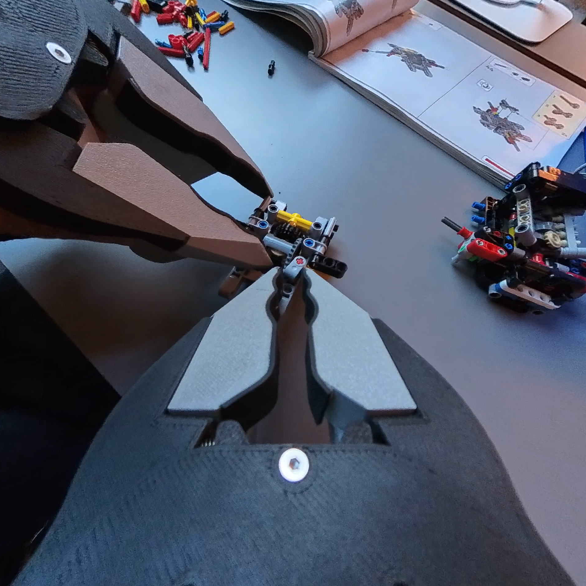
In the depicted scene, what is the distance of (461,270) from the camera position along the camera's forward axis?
0.20 metres

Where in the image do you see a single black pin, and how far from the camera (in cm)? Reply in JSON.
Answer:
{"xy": [270, 66], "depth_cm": 25.3}

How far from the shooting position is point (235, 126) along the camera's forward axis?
224 mm

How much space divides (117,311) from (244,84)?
0.24 metres

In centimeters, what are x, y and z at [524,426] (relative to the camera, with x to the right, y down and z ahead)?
(14.5, 8.4, 15.6)

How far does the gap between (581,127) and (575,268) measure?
0.22 m

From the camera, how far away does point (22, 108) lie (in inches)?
2.72

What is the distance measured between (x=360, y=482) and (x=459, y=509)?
0.02 m

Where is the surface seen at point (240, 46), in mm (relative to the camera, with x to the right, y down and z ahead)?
(-57, -264, 267)

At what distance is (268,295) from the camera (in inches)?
4.26

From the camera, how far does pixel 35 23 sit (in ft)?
0.25

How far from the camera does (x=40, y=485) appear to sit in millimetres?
133

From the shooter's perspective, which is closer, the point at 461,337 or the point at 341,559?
the point at 341,559

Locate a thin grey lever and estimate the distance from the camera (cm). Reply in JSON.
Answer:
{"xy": [293, 270], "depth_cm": 14.6}

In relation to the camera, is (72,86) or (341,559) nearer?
(341,559)

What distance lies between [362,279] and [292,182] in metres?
0.10

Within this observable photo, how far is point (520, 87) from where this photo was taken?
0.29 m

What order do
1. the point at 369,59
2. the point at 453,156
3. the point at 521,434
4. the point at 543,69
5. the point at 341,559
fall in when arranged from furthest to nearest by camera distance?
the point at 543,69
the point at 369,59
the point at 453,156
the point at 521,434
the point at 341,559

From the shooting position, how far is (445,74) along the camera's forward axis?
0.28 metres
